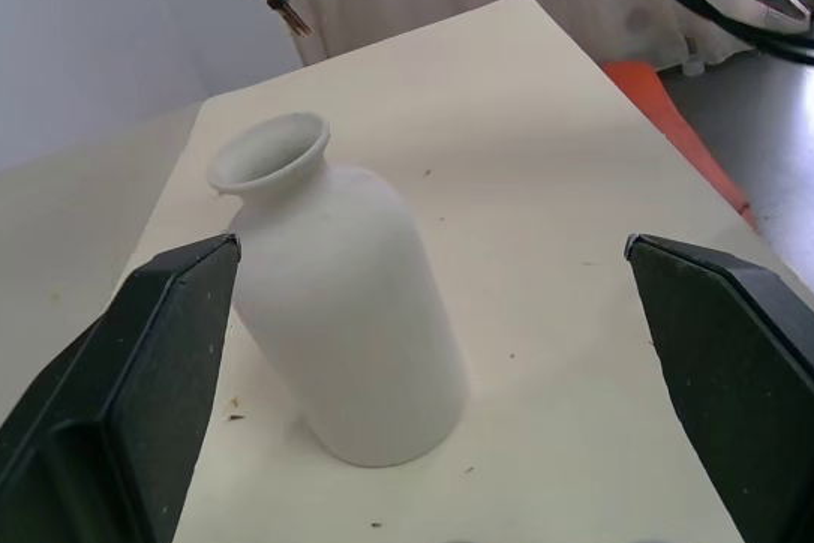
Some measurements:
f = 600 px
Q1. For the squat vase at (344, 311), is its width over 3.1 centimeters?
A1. Yes.

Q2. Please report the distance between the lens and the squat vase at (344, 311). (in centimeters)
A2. I'd say 19.9 centimeters.

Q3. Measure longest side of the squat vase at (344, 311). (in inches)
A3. 5.8 inches, roughly.

